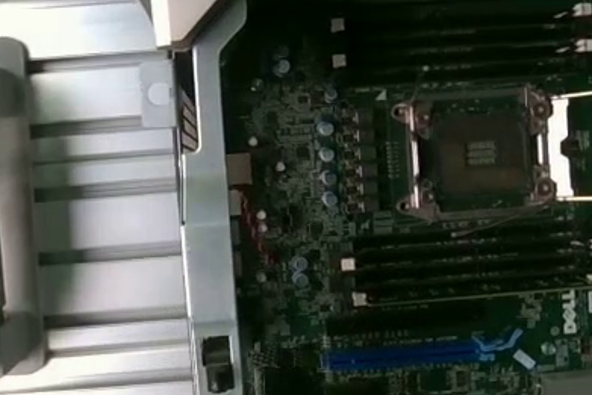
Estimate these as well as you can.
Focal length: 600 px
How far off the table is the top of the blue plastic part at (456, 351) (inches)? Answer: roughly 0.8 inches
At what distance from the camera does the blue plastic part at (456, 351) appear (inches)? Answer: roughly 13.9 inches
